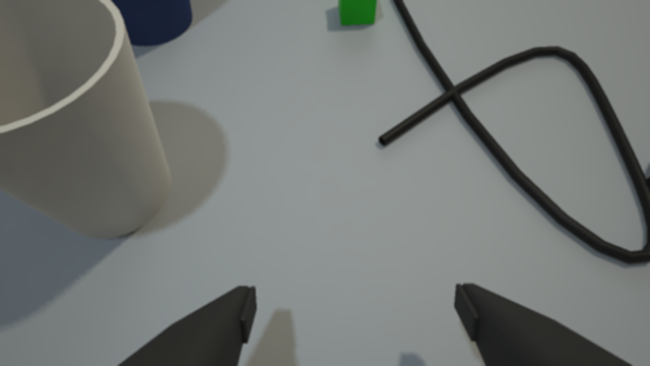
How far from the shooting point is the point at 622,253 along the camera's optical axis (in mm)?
203

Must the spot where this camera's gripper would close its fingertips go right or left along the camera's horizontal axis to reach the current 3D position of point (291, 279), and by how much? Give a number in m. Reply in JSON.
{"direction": "left", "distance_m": 0.028}

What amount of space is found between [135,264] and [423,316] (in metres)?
0.14

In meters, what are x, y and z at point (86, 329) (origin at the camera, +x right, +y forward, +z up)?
(-0.109, 0.192, -0.067)

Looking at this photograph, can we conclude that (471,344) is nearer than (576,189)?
Yes

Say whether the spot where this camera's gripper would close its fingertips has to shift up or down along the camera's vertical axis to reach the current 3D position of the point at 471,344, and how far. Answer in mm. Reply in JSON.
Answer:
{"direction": "down", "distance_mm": 29}

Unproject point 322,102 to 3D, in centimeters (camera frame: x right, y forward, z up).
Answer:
(-0.2, 26.9, 5.2)

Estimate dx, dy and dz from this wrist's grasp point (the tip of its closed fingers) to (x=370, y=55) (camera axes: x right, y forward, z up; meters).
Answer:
(0.020, 0.133, 0.132)

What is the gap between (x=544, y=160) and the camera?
0.793 feet

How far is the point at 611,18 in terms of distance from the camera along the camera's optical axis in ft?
1.02

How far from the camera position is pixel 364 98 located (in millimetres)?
270

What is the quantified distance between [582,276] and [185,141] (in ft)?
0.74

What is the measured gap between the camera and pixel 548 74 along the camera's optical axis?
280mm

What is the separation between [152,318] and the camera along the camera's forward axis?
194 millimetres

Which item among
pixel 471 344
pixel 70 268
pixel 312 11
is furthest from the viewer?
pixel 312 11

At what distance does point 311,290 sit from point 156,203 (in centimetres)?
9.3

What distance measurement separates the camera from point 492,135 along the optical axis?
9.92 inches

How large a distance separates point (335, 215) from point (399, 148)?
5.9cm

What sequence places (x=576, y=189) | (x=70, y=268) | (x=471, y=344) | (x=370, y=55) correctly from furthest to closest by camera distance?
(x=370, y=55)
(x=576, y=189)
(x=70, y=268)
(x=471, y=344)

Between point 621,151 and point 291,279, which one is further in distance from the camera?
point 621,151

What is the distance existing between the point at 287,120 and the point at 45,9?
13.1 centimetres

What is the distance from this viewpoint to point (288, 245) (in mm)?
214

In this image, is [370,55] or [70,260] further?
[370,55]

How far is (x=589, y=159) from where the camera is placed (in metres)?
0.24

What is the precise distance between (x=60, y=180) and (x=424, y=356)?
0.17 m

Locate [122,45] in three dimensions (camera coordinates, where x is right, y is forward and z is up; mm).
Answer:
(-75, 154, 51)

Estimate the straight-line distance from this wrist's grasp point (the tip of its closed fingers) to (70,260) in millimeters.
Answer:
149
